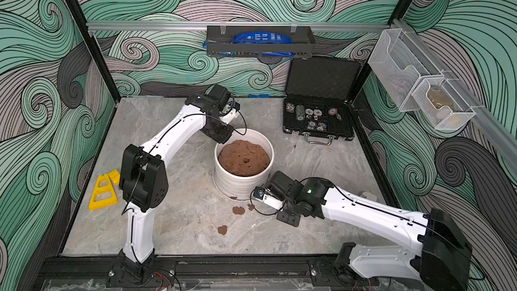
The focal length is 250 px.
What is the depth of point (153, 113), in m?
1.17
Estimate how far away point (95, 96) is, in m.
1.08
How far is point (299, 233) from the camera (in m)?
0.83
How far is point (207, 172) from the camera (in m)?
0.97
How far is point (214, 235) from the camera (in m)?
0.82
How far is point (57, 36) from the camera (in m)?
0.84
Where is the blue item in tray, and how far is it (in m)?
(250, 37), 0.944 m
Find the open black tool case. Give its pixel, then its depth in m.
(316, 107), 1.185 m
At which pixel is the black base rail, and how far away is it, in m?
(274, 269), 0.765 m
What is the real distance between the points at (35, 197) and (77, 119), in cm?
31.3
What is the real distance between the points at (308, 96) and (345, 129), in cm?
22.2
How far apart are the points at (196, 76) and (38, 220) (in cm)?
79.6
